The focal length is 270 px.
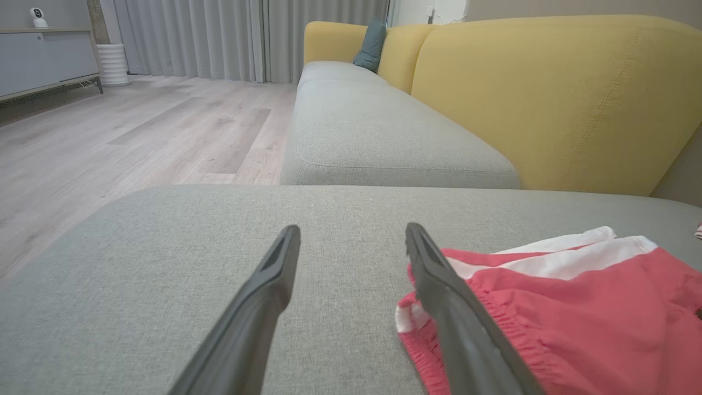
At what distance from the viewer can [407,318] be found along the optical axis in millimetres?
187

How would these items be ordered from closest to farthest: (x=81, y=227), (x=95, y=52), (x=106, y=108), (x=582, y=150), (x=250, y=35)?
(x=81, y=227), (x=582, y=150), (x=106, y=108), (x=95, y=52), (x=250, y=35)

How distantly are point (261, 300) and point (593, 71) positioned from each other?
2.425ft

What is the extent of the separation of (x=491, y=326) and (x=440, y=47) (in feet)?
4.543

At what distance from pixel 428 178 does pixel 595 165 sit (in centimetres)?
36.3

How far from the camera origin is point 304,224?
0.299 meters

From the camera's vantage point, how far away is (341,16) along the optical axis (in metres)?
3.117

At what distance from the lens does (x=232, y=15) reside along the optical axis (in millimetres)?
2948

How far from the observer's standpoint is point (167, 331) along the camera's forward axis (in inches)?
7.22

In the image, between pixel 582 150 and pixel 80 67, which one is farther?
pixel 80 67

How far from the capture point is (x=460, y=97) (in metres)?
0.981

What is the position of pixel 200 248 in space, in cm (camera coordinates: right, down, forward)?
(-14.6, 3.8, 25.8)

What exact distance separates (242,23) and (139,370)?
377.2 cm

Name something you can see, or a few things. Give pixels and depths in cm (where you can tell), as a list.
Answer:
- yellow backrest (549, 93): 60.9 cm
- wooden floor (109, 136): 142.8 cm
- grey sofa seat (378, 136): 63.9 cm
- garment (576, 307)

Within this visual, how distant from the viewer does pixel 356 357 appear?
177 mm

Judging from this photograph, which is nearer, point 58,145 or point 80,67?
point 58,145

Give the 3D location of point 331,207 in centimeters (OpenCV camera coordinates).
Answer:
(-2.4, -0.3, 33.7)

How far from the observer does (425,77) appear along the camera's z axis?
1.305 m
